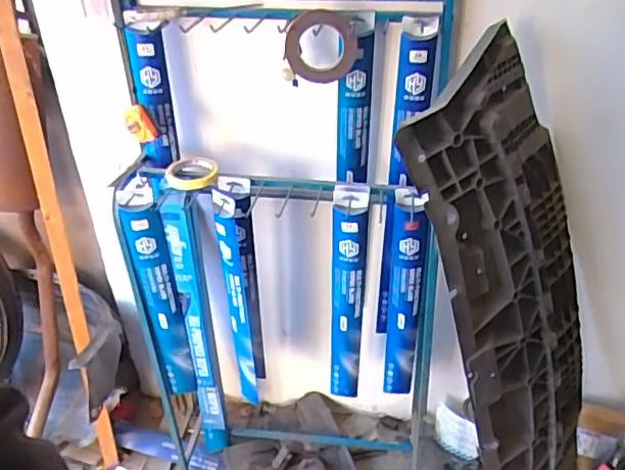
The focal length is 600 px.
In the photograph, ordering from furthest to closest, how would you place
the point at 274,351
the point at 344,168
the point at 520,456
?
1. the point at 274,351
2. the point at 520,456
3. the point at 344,168

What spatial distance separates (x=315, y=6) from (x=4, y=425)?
2.898 ft

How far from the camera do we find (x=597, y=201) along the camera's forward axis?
1.323 meters

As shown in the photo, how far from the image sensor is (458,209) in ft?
3.317

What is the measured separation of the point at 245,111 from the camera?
1.169 metres

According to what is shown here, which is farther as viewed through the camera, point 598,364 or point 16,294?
point 16,294

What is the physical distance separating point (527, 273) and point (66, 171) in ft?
3.521

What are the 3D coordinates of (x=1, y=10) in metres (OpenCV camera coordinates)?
(-0.597, -0.430, 1.159)

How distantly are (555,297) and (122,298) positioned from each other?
1058 millimetres

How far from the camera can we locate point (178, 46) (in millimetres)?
1056

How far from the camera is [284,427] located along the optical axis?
1696mm

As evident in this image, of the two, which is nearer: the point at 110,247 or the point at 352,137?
the point at 352,137

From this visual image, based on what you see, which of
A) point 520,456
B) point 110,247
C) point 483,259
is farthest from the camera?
point 110,247

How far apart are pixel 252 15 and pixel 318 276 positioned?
60.0 cm

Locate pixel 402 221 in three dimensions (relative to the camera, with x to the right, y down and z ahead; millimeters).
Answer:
(165, -25, 1103)

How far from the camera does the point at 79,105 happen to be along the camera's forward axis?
48.67 inches

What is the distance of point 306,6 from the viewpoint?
1033mm

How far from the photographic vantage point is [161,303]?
1.223 m

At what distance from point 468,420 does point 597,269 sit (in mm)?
493

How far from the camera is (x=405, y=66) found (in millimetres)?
1085

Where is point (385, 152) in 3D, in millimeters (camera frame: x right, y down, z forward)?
(141, -158, 1163)

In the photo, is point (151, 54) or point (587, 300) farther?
point (587, 300)

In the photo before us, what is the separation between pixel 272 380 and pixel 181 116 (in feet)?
2.677
